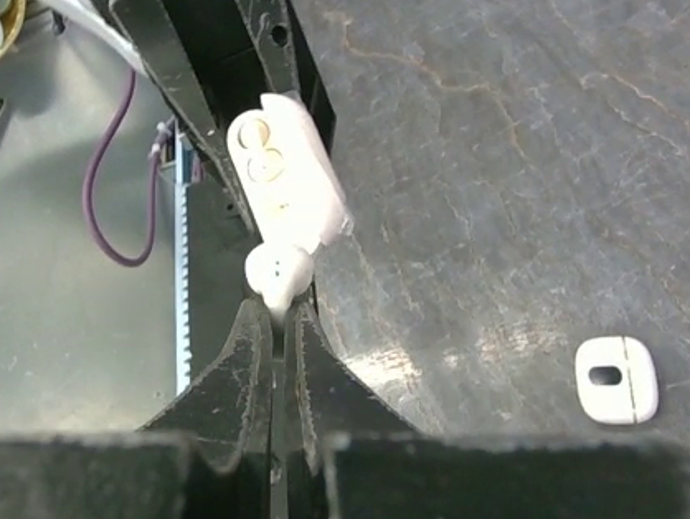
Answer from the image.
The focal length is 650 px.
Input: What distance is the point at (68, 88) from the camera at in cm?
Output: The image puts the point at (68, 88) at a depth of 73.0 cm.
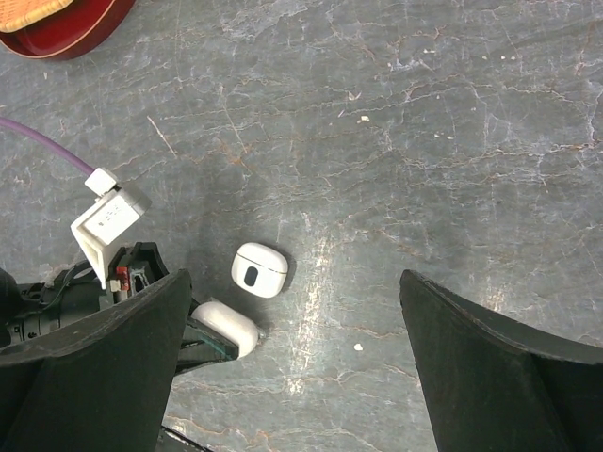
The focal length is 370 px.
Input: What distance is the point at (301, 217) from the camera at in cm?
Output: The image puts the point at (301, 217) at a depth of 34.8 cm.
